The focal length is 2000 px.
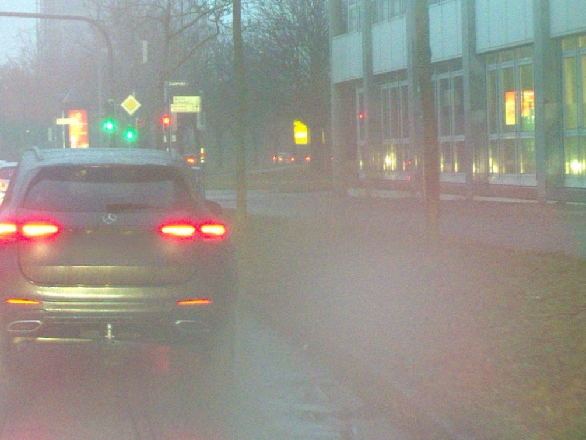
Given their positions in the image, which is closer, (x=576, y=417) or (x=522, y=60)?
(x=576, y=417)

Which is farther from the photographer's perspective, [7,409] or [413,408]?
[7,409]

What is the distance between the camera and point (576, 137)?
1466 inches

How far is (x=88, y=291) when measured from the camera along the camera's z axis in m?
13.3

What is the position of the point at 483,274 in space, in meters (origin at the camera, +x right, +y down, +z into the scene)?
(1.74, 0.49, 18.36)

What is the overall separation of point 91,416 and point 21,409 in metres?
0.46

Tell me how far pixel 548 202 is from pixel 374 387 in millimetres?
25011

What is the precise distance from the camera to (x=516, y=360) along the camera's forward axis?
12671mm

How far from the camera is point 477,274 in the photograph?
18556mm

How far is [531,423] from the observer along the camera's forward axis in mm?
10416

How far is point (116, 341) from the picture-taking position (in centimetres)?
1328

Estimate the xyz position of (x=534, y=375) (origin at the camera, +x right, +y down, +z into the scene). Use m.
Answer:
(1.46, 0.93, 12.17)

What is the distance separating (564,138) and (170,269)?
24694mm

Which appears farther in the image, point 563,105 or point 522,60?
point 522,60

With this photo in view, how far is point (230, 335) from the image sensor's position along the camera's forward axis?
528 inches

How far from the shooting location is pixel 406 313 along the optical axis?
16.6 m

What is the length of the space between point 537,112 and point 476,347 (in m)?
27.0

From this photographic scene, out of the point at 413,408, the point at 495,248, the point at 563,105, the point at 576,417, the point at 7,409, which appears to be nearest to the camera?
the point at 576,417

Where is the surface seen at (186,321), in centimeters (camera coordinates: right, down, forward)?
(-71, 67, 1330)

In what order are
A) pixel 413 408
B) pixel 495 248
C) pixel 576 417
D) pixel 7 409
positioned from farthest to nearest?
pixel 495 248
pixel 7 409
pixel 413 408
pixel 576 417

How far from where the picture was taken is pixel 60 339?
13223 millimetres

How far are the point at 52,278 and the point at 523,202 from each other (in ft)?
89.0

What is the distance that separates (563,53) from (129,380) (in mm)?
25049
